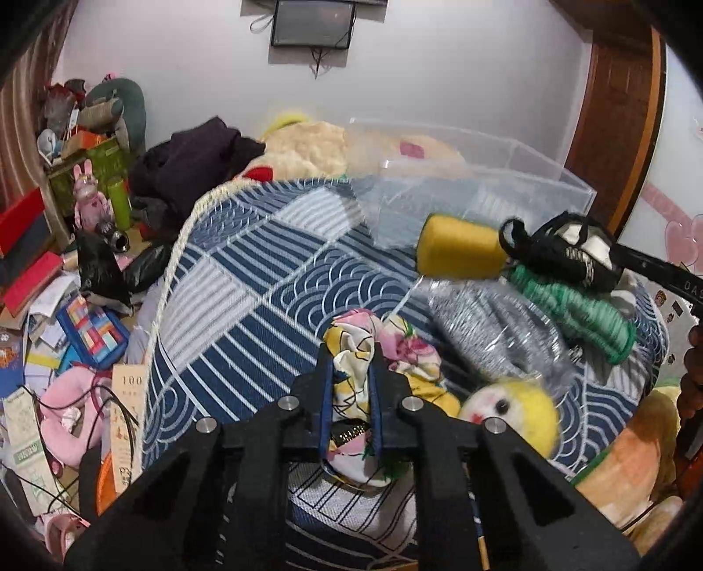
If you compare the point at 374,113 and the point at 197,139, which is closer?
the point at 197,139

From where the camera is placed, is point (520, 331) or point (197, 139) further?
point (197, 139)

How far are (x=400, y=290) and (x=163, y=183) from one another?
60.4cm

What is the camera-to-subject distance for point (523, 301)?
0.144 m

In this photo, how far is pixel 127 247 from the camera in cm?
56.1

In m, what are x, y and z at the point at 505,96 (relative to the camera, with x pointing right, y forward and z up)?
(1.043, 1.277, 1.273)

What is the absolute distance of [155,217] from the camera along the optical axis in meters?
0.560

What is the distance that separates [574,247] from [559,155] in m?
2.441

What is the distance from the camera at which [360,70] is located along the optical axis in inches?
44.48

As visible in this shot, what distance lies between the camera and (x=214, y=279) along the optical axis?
18.1 cm

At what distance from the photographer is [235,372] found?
0.133 meters

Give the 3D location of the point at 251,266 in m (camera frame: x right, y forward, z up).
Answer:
(-0.075, 0.193, 0.013)

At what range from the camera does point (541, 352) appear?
0.108 m

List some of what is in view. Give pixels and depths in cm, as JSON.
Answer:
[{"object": "yellow roll", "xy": [457, 253], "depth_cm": 17.4}, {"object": "flowered cloth", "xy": [352, 382], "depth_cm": 10.2}, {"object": "green roll", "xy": [571, 303], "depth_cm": 13.5}, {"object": "yellow-headed doll", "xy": [514, 413], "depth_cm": 8.3}]

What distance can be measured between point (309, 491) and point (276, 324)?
0.322 feet

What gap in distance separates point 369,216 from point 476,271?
97mm

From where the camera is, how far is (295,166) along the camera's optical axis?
1.918ft

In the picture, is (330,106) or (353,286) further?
(330,106)
